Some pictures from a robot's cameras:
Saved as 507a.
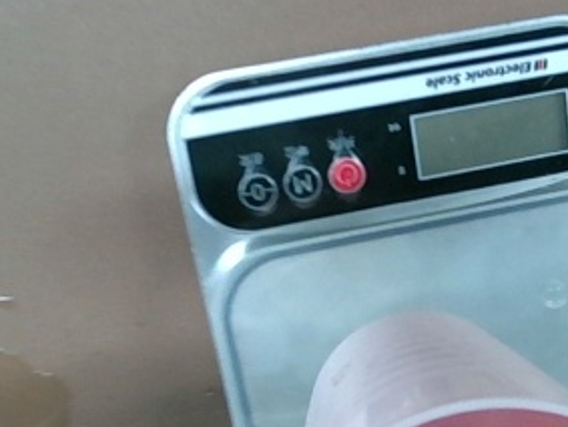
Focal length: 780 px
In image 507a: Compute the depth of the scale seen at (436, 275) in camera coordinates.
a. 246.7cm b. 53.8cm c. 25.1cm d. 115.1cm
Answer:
c
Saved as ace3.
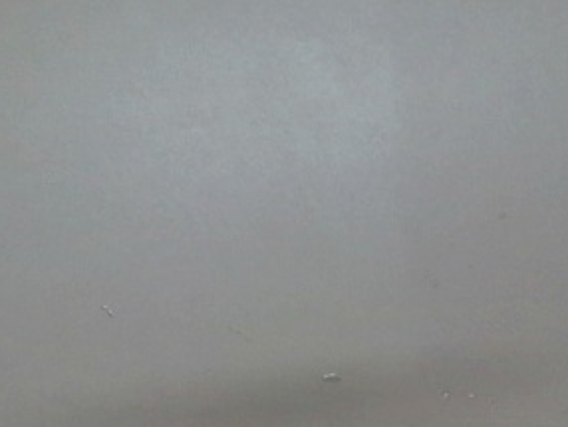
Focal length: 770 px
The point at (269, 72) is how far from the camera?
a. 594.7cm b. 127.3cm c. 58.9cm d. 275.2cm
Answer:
c
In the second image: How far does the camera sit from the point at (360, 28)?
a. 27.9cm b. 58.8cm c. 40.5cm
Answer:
b
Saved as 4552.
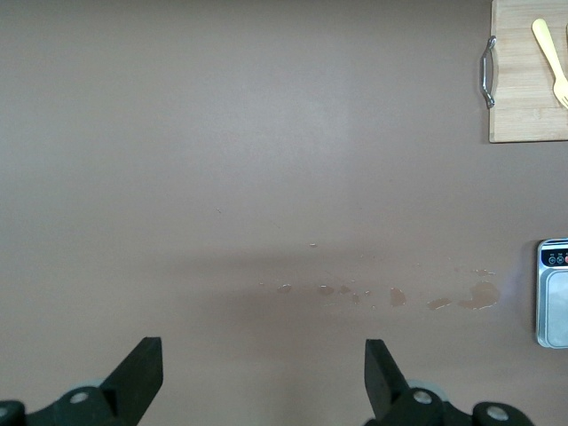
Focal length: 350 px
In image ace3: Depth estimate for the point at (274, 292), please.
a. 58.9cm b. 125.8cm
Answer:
a
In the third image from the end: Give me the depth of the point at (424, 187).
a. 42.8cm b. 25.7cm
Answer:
b
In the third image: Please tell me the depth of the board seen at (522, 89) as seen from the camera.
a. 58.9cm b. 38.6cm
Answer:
a
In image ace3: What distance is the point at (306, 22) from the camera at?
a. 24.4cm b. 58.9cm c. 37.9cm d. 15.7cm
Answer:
b
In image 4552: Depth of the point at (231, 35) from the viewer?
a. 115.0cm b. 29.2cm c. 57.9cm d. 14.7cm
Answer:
c
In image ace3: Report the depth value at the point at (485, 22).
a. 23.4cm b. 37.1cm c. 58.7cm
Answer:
c
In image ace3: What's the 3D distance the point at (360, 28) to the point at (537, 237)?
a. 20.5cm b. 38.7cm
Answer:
a
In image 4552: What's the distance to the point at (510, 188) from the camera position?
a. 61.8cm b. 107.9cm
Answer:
a
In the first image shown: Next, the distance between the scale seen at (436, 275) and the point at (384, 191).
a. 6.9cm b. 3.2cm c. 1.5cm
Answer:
b
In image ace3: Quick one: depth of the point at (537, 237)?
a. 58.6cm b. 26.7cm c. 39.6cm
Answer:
a
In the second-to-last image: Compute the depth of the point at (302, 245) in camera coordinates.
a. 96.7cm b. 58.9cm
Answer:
b
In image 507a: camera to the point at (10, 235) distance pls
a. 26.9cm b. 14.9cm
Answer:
a
